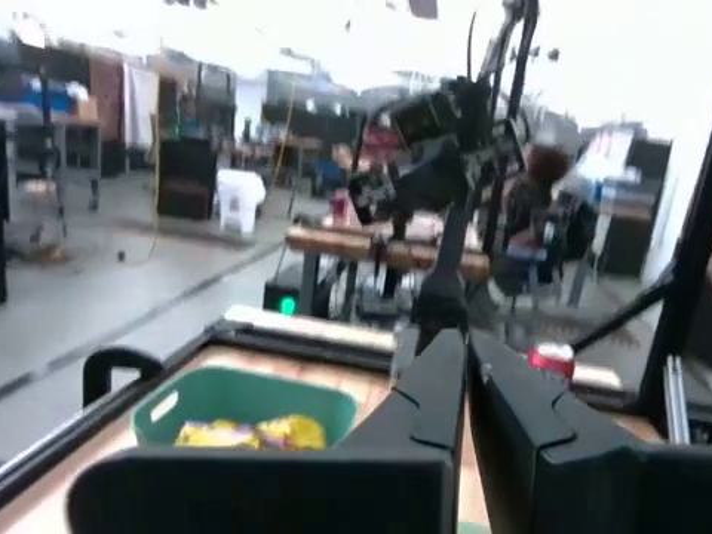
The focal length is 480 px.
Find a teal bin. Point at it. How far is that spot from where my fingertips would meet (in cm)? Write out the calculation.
Where the fingertips would meet: pixel (468, 355), depth ≈ 11.0 cm
Teal bin: pixel (215, 393), depth ≈ 56.7 cm
Ahead = object depth - fingertip depth = 56.7 - 11.0 = 45.7 cm
Right of the fingertips ≈ -25.7 cm
Down from the fingertips ≈ 12.7 cm
Distance = √(ahead² + right² + down²) = √(45.7² + (-25.7)² + 12.7²) = 53.9 cm
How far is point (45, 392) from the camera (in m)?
2.071
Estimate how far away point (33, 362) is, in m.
2.297
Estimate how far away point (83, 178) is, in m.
5.143
